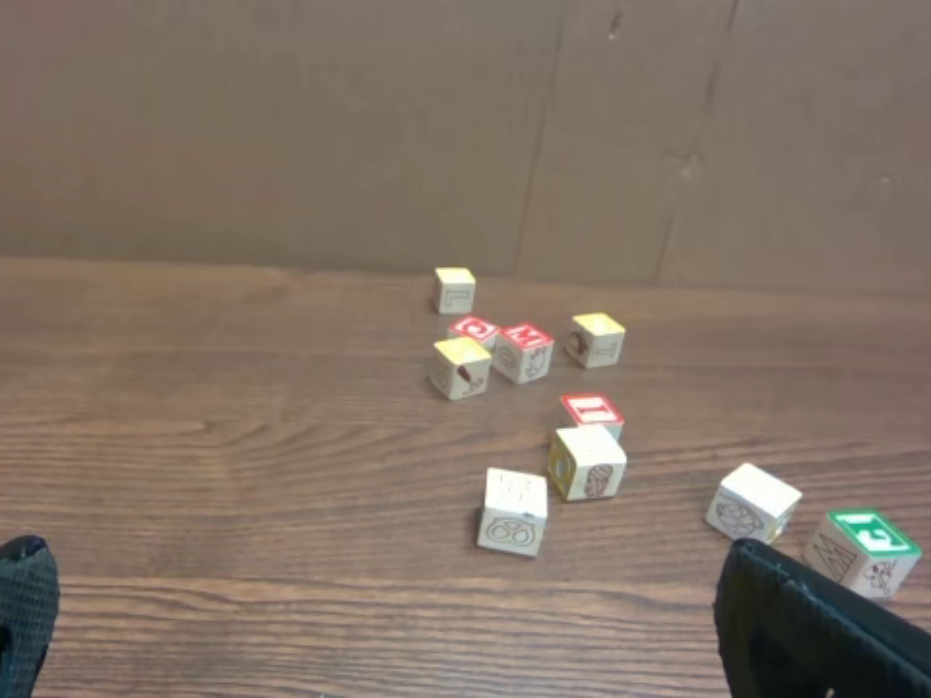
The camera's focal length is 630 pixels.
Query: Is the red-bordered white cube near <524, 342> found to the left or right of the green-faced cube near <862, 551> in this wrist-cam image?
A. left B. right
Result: A
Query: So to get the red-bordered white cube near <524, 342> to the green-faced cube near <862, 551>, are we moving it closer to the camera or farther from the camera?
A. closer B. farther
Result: A
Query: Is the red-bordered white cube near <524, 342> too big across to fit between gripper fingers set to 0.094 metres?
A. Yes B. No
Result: B
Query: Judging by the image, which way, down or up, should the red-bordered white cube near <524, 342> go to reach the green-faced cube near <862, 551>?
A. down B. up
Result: A
